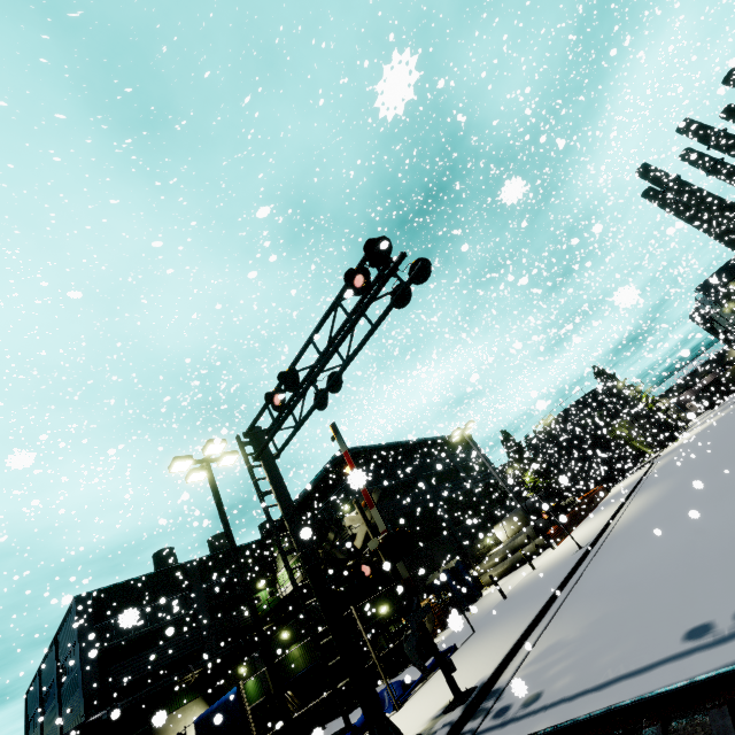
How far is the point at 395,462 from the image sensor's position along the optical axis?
36688mm

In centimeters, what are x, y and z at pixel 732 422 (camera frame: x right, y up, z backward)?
(2994, -448, -3017)

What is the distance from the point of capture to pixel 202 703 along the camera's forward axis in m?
27.9

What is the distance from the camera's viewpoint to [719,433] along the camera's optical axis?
28.3 m

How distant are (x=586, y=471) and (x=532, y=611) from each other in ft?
177

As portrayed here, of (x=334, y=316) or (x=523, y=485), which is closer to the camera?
(x=334, y=316)

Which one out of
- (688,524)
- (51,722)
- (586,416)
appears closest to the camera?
(688,524)

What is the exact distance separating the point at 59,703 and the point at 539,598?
38782mm

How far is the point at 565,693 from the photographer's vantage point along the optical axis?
6434mm

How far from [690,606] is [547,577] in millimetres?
11362

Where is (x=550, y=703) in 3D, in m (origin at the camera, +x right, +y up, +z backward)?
(3.21, -5.88, -6.43)

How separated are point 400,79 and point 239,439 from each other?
40.7 ft

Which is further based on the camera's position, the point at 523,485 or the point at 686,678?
the point at 523,485

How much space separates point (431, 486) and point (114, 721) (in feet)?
94.1

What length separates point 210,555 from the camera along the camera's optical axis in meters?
35.8

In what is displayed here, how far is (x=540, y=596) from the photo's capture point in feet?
44.3

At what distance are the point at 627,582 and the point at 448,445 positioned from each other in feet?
119

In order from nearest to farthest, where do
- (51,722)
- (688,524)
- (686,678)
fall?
1. (686,678)
2. (688,524)
3. (51,722)

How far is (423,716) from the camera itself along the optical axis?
9258 mm

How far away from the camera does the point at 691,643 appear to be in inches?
213

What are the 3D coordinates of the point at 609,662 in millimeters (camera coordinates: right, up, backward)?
(4258, -5188, -6473)

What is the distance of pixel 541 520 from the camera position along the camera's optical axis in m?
32.9

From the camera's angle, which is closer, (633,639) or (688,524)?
(633,639)
